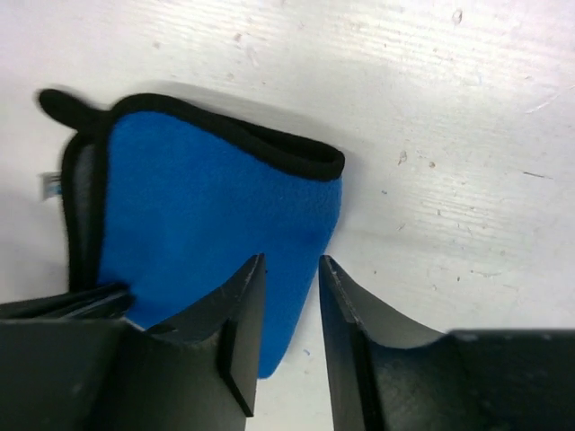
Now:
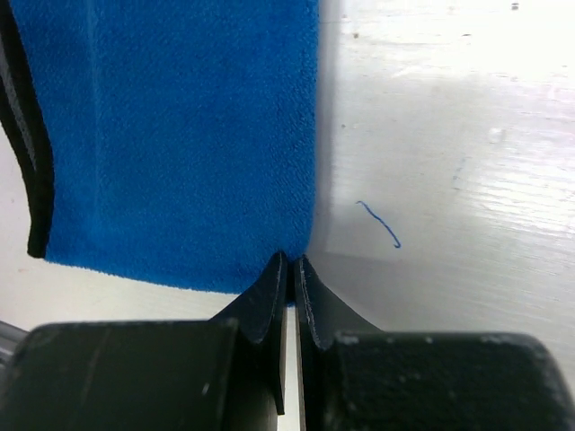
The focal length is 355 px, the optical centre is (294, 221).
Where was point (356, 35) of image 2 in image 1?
[374, 271]
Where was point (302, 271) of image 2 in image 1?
on the gripper
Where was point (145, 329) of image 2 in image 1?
on the gripper
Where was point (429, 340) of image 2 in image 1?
on the gripper
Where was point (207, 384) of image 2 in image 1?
on the gripper
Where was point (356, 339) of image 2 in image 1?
on the gripper
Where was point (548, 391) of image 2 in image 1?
on the gripper
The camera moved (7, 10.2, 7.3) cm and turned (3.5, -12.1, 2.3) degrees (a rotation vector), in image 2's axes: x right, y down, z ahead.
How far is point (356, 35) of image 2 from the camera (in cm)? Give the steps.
Match in image 1: (374, 271)
Lens distortion: small
With the camera's turn undone = (374, 271) rotated by (-3.5, 12.1, -2.3) degrees = (462, 293)
Disparity in y = 293 - 35 = 258 px
Pixels from centre = 293 - 221 = 72 px
Depth = (focal length · move down - pixels from centre · move ahead) / disparity = (355 · 10.2 - 72 · 7.3) / 258 = (3621 - 525.6) / 258 = 3095.4 / 258 = 12.0 cm
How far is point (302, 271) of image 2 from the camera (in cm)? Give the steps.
Match in image 1: it moves with the camera, so can't triangulate
Depth by eye ≈ 12.0 cm
